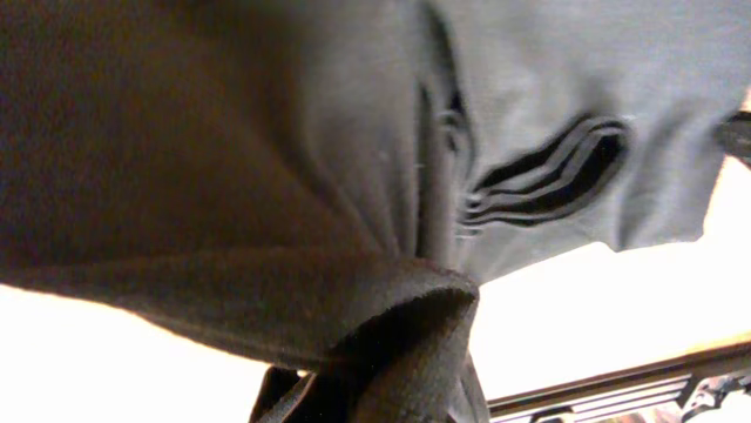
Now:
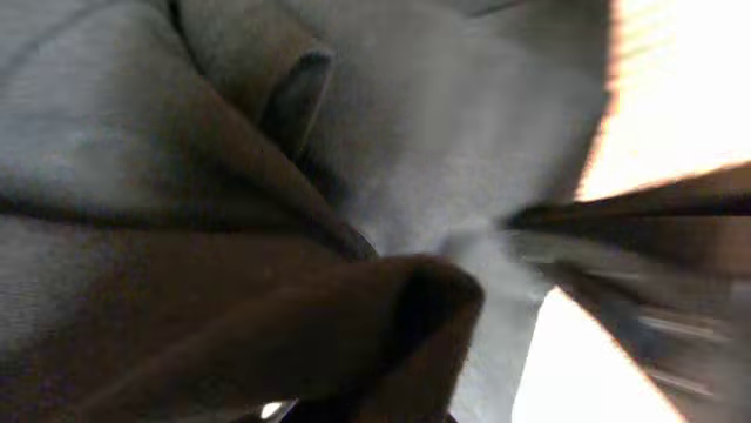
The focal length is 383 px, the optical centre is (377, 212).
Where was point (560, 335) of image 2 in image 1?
[736, 195]
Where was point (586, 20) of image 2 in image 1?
out of view
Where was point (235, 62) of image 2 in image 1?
out of view
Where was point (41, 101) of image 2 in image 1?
out of view
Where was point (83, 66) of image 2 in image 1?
out of view
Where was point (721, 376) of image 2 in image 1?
out of view
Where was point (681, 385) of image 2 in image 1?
out of view
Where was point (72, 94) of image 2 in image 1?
out of view
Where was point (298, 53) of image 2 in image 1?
out of view
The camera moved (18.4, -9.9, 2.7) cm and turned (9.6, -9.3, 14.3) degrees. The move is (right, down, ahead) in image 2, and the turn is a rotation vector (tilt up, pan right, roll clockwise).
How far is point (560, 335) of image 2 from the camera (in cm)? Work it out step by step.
In image 1: (736, 195)
Lens distortion: small
Corrected for the turn = (736, 195) rotated by (-9.6, 9.3, -14.3) degrees = (856, 149)
Shift in x = 856 − 560 = 296 px
Pixels from centre = 856 − 377 = 479 px
Depth = (focal length × move right − pixels from centre × move ahead) ÷ shift = (383 × 18.4 − 479 × 2.7) ÷ 296 = (7047.2 − 1293.3) ÷ 296 = 5753.9 ÷ 296 = 19.4 cm
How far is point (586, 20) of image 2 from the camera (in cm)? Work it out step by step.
In image 1: out of view, so can't triangulate
Estimated depth ≈ 14.2 cm
